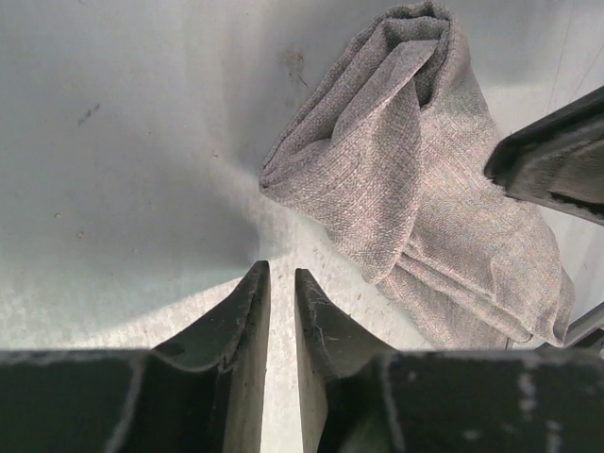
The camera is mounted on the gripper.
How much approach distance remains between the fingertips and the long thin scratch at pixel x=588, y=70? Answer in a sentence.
Depth-wise, along the approach, the long thin scratch at pixel x=588, y=70 lies in front of the fingers by 13.7 centimetres.

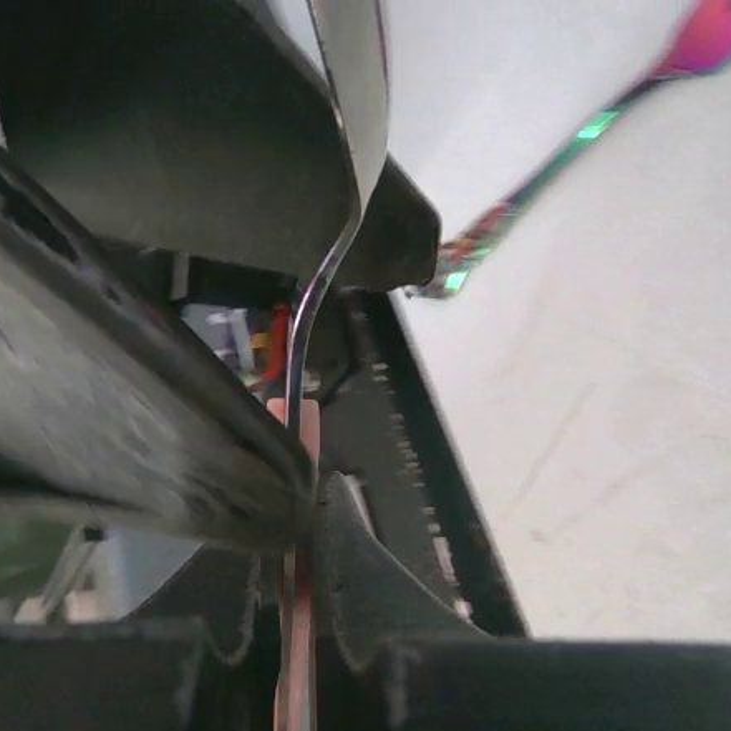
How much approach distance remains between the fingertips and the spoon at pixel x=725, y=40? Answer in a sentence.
Depth-wise, along the approach, the spoon at pixel x=725, y=40 lies in front of the fingers by 13.9 centimetres.

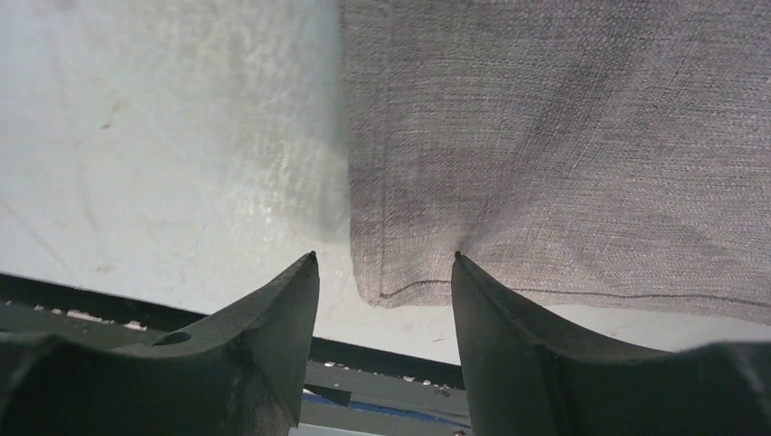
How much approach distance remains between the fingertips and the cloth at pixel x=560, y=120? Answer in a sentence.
Depth-wise, along the approach, the cloth at pixel x=560, y=120 lies in front of the fingers by 1.1 centimetres.

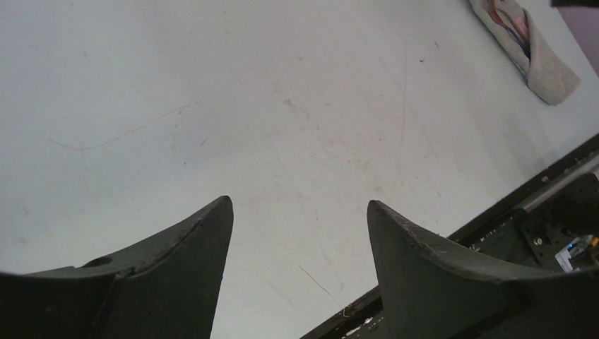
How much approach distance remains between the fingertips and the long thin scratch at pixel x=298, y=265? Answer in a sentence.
Depth-wise, along the approach, the long thin scratch at pixel x=298, y=265 lies in front of the fingers by 6.5 centimetres.

